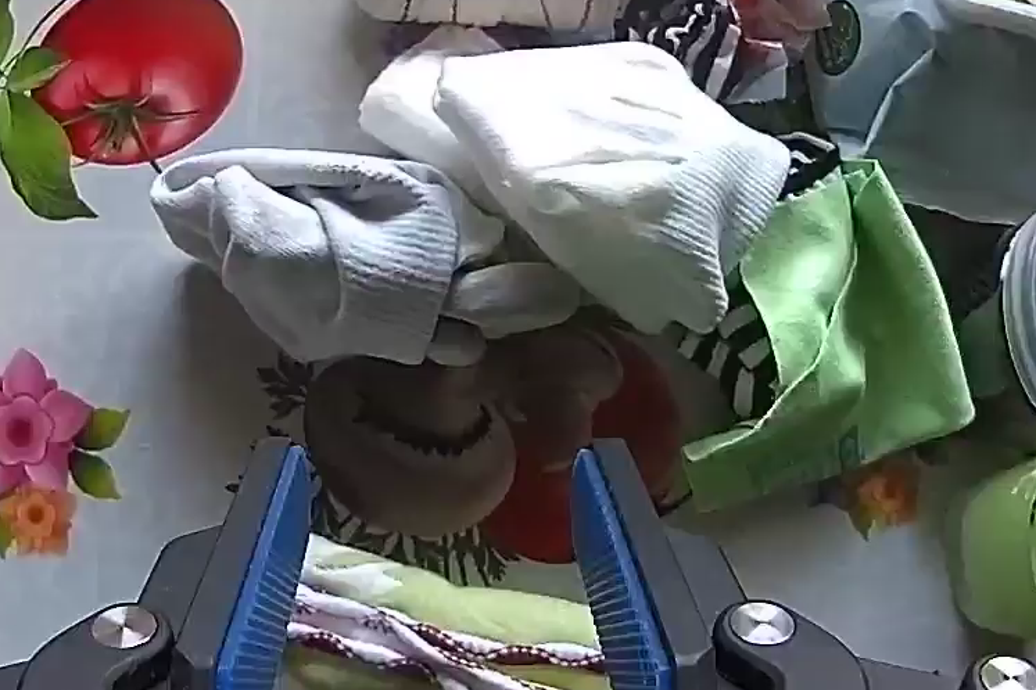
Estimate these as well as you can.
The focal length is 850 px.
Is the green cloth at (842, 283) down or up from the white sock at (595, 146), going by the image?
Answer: Down.
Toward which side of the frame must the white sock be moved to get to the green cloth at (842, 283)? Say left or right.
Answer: Right.
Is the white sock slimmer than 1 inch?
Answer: No.
